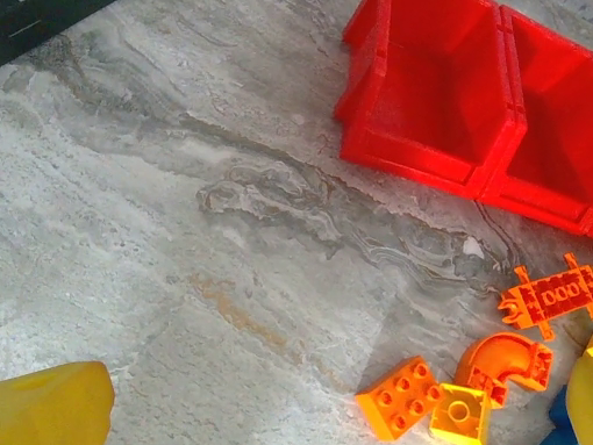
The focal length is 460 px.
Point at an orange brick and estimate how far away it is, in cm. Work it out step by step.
Pixel: (399, 396)
Edges: (369, 422), (434, 377)
Size in pixels = sqrt((434 - 369)**2 + (422 - 377)**2) = 79 px
Real size ~ 5.1 cm
Depth = focal length * real size / size in pixels = 460 * 5.1 / 79 = 29.7 cm
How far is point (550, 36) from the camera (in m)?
0.423
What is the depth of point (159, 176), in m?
0.298
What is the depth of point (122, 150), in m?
0.294
